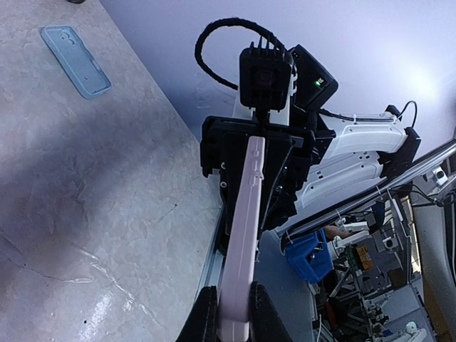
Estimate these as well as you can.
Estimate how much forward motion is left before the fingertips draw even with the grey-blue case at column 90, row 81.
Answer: around 0.306 metres
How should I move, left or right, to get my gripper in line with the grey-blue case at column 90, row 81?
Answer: left
